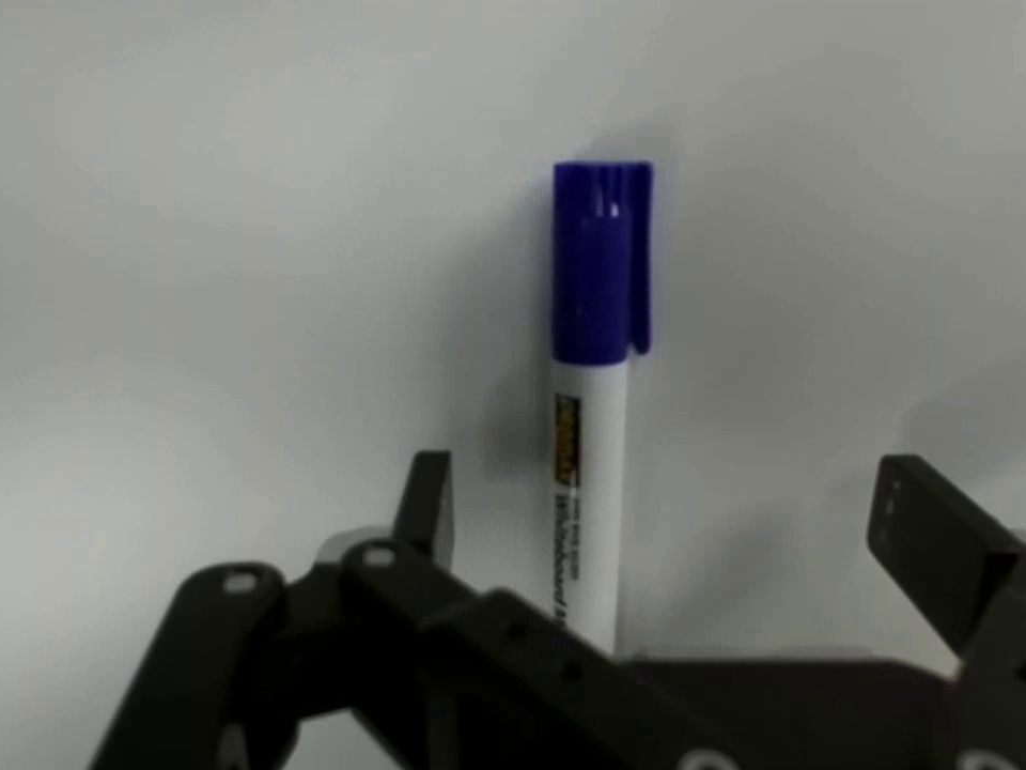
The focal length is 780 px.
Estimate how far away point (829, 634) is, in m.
0.183
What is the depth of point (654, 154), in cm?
15.1
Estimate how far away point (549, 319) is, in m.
0.163
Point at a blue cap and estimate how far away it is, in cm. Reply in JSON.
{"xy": [604, 190], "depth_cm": 14.3}
